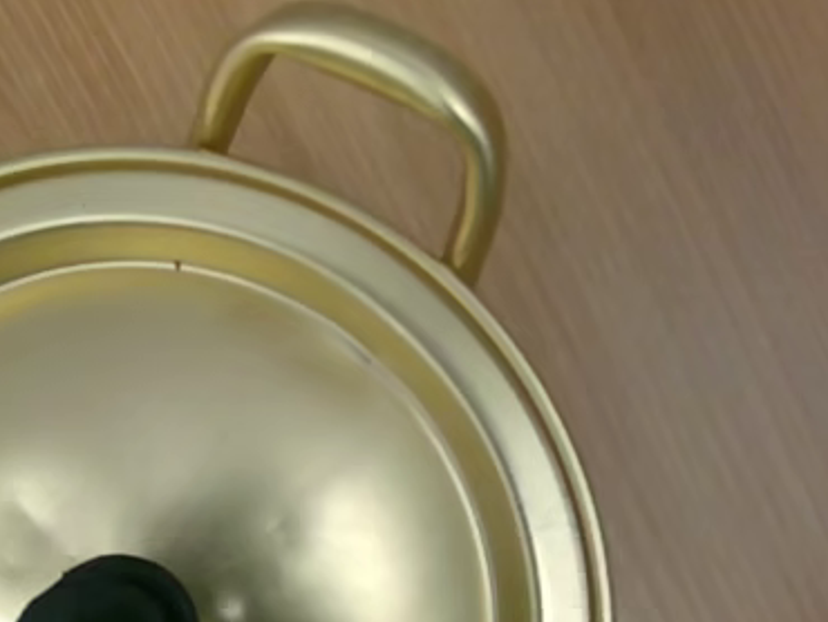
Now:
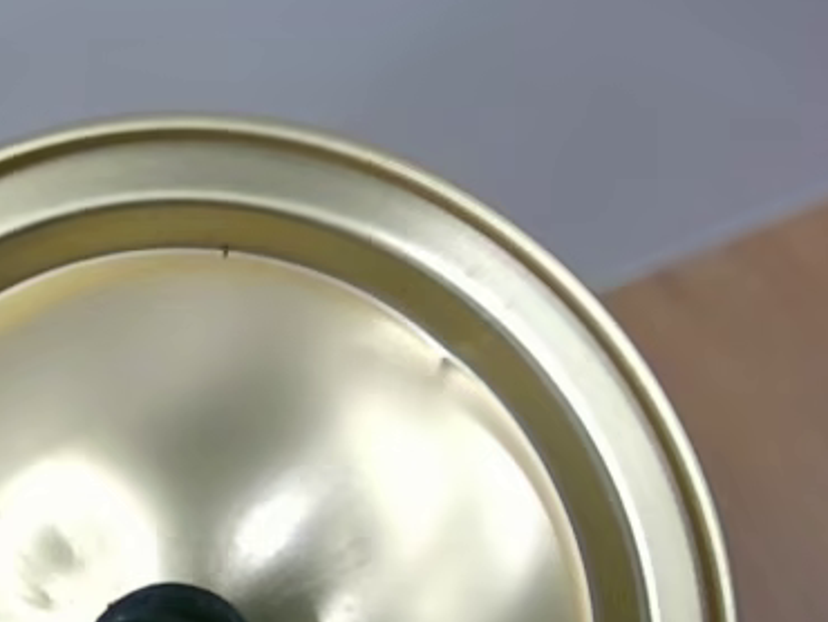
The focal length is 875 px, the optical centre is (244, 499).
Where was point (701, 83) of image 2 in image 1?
out of view
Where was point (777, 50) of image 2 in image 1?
out of view
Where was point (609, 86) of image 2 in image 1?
out of view
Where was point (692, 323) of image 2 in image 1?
out of view
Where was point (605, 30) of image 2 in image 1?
out of view
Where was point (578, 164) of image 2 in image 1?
out of view
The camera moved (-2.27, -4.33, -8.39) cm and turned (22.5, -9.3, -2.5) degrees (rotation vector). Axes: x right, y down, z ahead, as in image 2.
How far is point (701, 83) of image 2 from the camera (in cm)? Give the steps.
Same point in image 1: out of view, so can't triangulate
Depth by eye ≈ 38.5 cm
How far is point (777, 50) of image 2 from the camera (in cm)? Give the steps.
Same point in image 1: out of view, so can't triangulate
Depth by eye ≈ 38.3 cm
